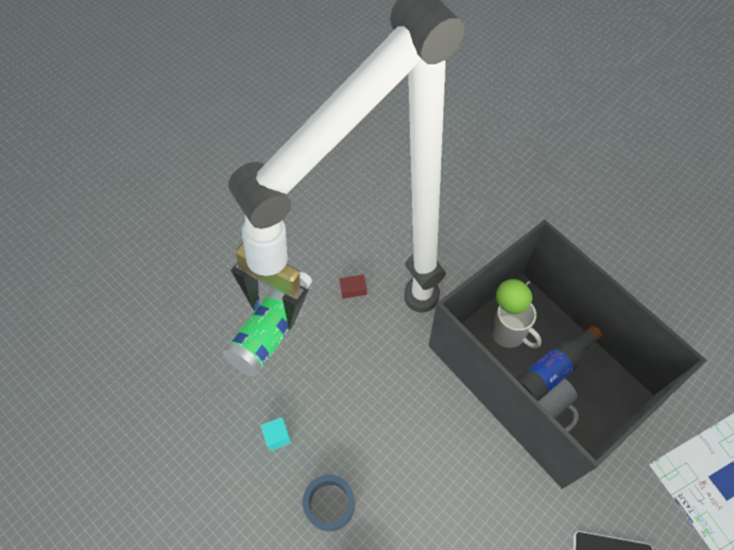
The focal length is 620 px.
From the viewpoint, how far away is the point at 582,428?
1.281 metres

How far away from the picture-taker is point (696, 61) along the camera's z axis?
1777 millimetres

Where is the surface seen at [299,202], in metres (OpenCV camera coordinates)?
(-0.172, -0.184, 1.568)

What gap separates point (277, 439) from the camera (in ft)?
4.064

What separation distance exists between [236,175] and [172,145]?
0.940m

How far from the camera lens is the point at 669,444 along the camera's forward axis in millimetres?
1265

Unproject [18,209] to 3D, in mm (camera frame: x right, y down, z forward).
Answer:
(-886, -166, 1571)

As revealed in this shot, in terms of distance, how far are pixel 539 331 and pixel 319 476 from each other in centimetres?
57.7

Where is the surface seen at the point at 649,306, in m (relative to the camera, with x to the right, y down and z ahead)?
(0.648, 0.072, 1.414)

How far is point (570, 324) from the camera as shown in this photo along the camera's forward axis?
1.393m

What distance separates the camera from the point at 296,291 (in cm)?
97.7

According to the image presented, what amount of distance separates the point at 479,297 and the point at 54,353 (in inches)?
37.66

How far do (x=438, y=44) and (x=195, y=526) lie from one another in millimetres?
996

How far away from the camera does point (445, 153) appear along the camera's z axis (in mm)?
1634

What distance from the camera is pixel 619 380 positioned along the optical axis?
52.29 inches

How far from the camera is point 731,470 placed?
1.238 metres

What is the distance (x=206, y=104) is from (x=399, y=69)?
112.9 centimetres

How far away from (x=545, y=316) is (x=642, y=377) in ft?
0.776
